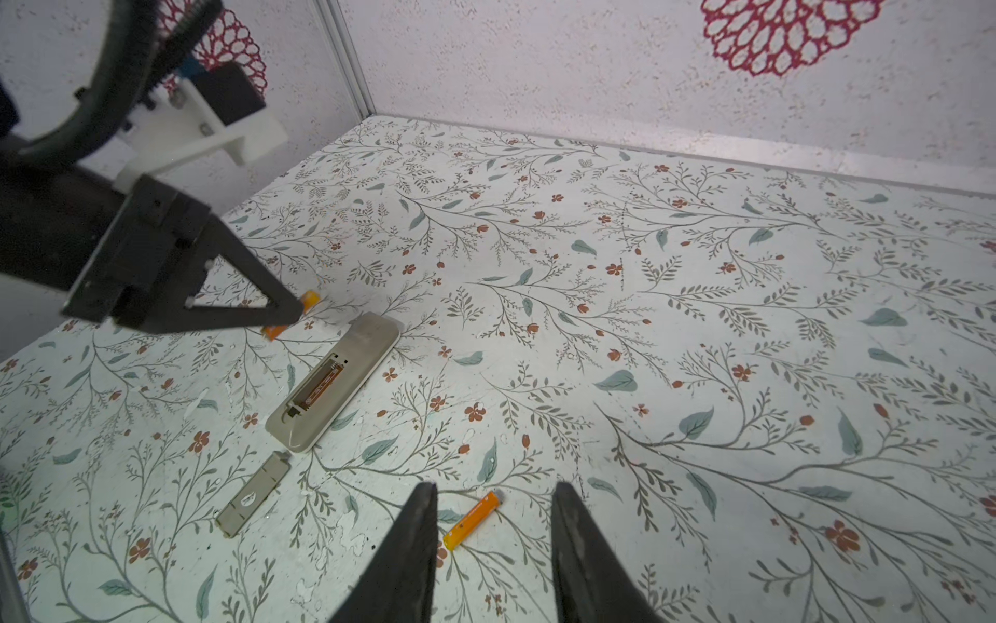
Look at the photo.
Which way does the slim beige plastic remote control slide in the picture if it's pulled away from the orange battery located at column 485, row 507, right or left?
Left.

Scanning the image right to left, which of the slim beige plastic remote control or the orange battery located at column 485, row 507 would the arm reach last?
The slim beige plastic remote control.

